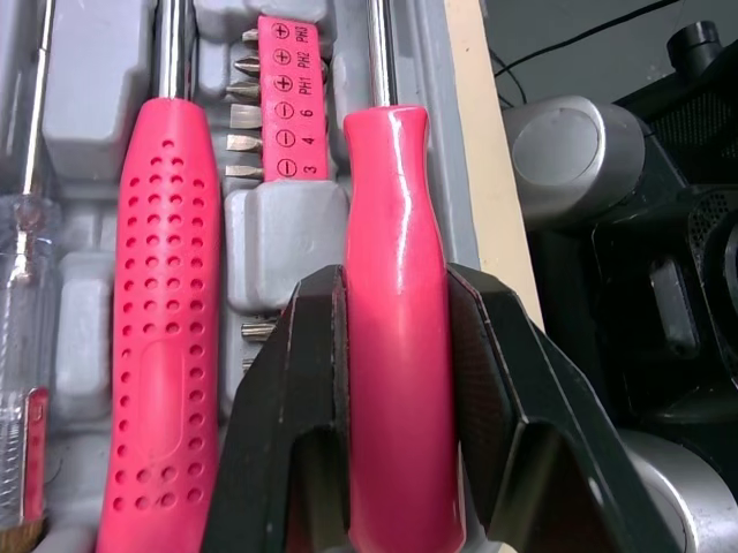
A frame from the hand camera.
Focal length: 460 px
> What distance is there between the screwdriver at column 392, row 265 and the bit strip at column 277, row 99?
The estimated distance from the bit strip at column 277, row 99 to the screwdriver at column 392, row 265 is 0.055 meters.
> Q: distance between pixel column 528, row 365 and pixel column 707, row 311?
Pixel column 528, row 365 and pixel column 707, row 311 sit about 0.241 meters from each other.
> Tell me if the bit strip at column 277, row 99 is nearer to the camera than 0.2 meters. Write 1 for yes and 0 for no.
1
